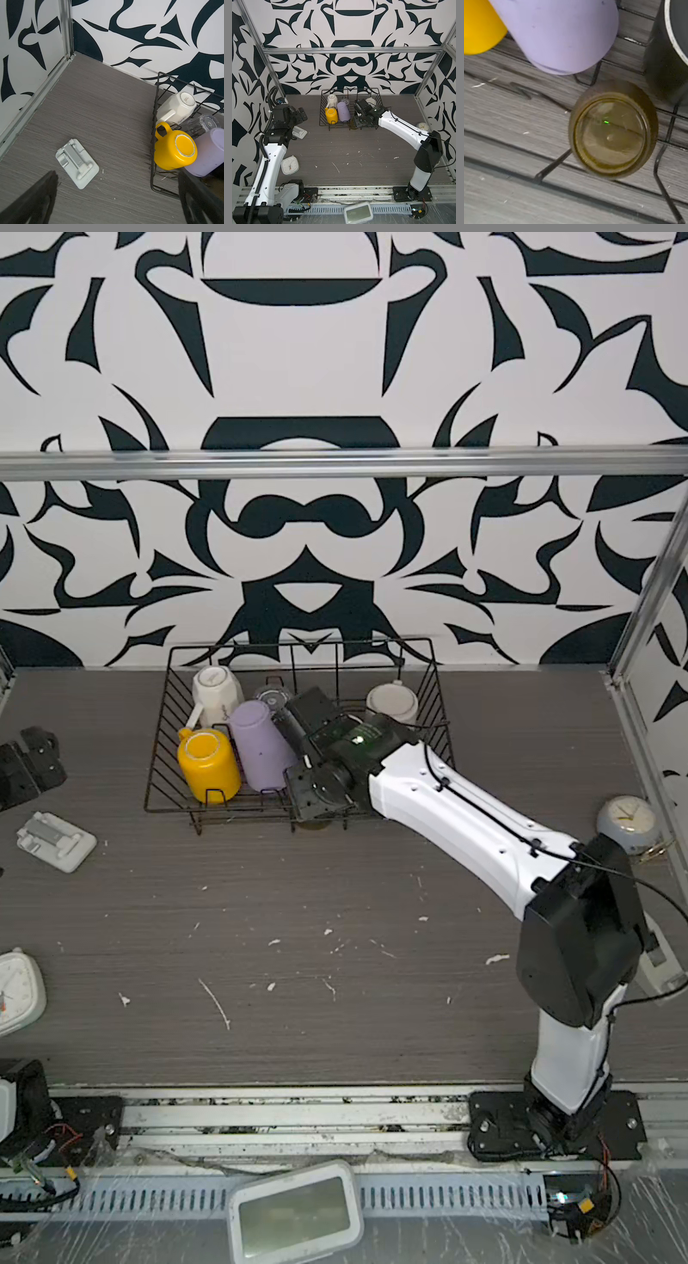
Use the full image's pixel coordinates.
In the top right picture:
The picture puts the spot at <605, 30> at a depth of 203 mm.
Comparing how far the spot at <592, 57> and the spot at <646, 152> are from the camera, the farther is the spot at <592, 57>.
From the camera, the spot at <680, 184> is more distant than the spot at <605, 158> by 83 mm.
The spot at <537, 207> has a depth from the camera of 265 mm.
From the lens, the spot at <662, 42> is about 158 mm away.
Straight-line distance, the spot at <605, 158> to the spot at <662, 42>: 75 mm.
